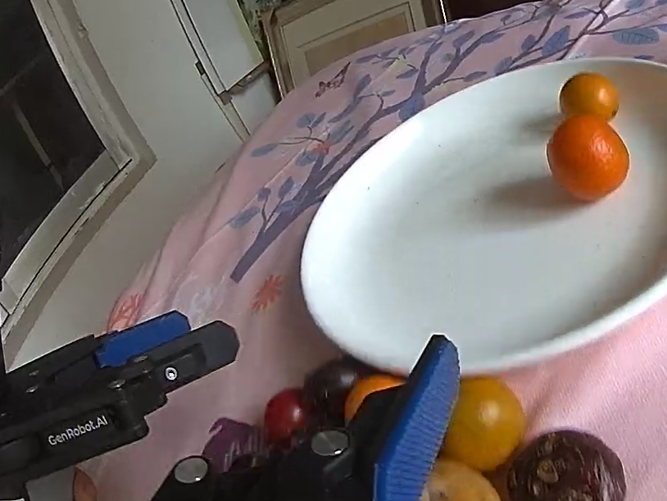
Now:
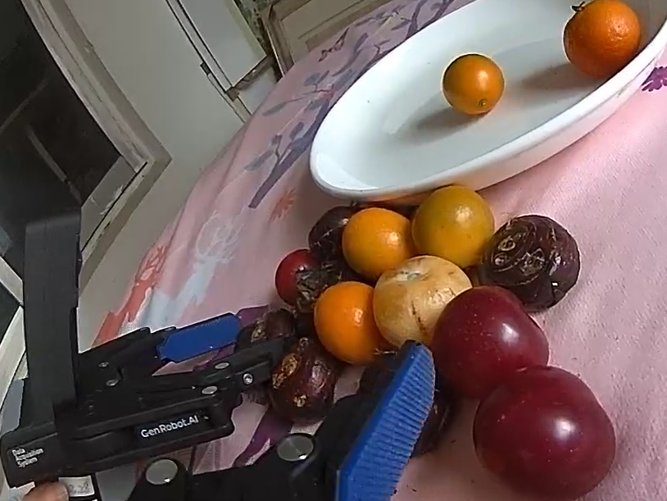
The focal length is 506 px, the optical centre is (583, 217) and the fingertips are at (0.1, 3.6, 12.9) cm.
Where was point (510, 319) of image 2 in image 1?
out of view
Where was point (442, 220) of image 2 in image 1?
[467, 422]
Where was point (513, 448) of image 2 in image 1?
out of view
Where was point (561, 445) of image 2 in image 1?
out of view
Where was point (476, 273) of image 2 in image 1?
[508, 491]
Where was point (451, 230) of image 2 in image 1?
[477, 436]
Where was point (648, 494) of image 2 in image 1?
out of view
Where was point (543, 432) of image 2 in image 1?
out of view
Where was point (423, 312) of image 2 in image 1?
out of view
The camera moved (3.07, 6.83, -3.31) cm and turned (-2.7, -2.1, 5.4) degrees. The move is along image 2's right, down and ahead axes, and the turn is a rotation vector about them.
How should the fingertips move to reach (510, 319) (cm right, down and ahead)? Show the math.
Same point in image 1: out of view, so can't triangulate
Depth by eye ≈ 15.6 cm
Right of the camera = (x − centre x) × depth ÷ focal length = (510 − 583) × 15.6 ÷ 506 = -2.3 cm
Down from the camera = (y − centre y) × depth ÷ focal length = (319 − 217) × 15.6 ÷ 506 = 3.1 cm
From the fingertips = (right, down, depth) − fingertips = (-2.3, 3.1, 15.6) − (0.1, 3.6, 12.9) = (-2.4, -0.5, 2.7) cm
Is that point where the fingertips would close? no
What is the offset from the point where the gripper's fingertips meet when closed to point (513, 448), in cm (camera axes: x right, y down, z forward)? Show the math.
Same point in image 1: out of view, so can't triangulate
Depth by eye ≈ 12.3 cm
Right of the camera ≈ -1.9 cm
Down from the camera ≈ 6.1 cm
From the fingertips = (right, down, depth) − fingertips = (-1.9, 6.1, 12.3) − (0.1, 3.6, 12.9) = (-2.0, 2.5, -0.6) cm
Is that point where the fingertips would close? no
